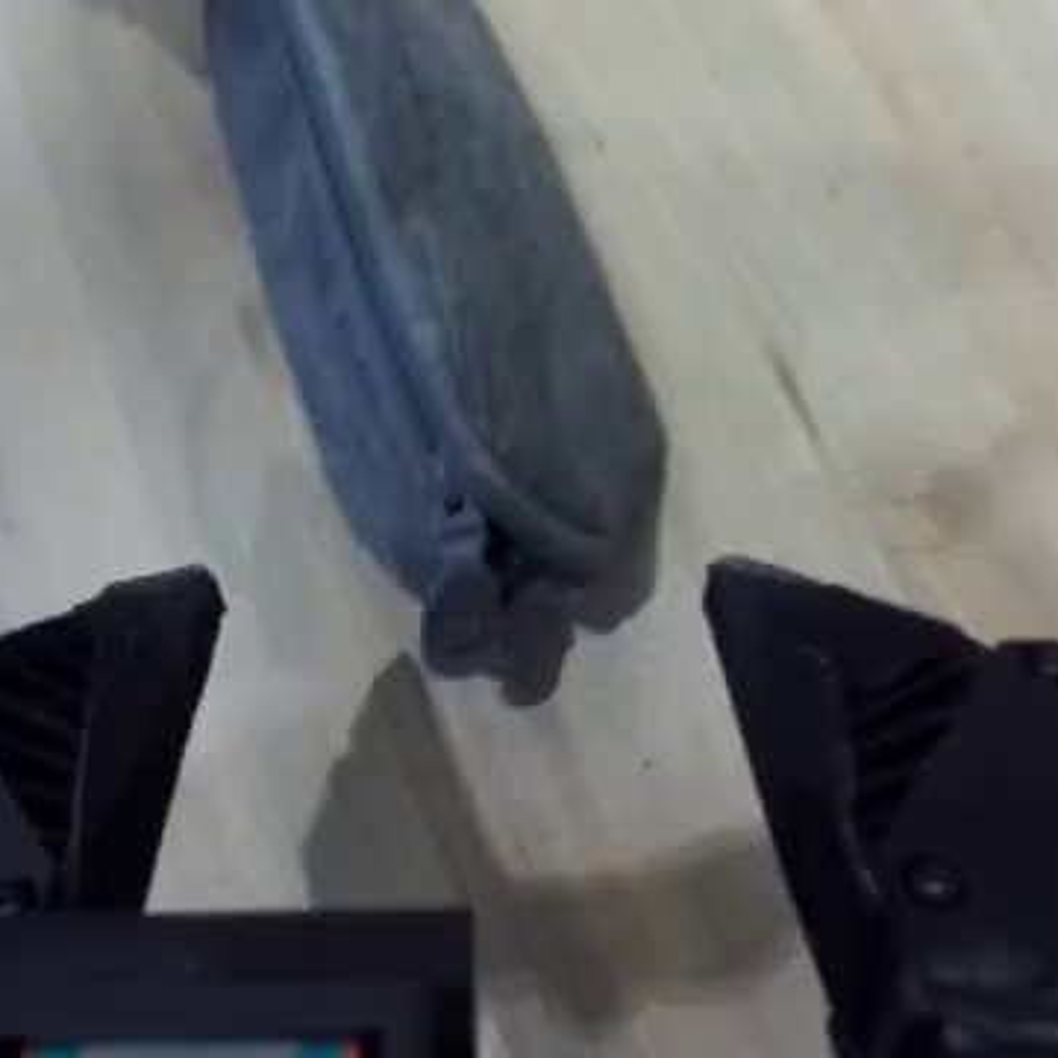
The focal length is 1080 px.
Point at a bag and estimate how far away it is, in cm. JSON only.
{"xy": [454, 336], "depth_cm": 22.3}
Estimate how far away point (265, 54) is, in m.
0.252
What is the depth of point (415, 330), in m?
0.220
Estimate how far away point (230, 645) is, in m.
0.312
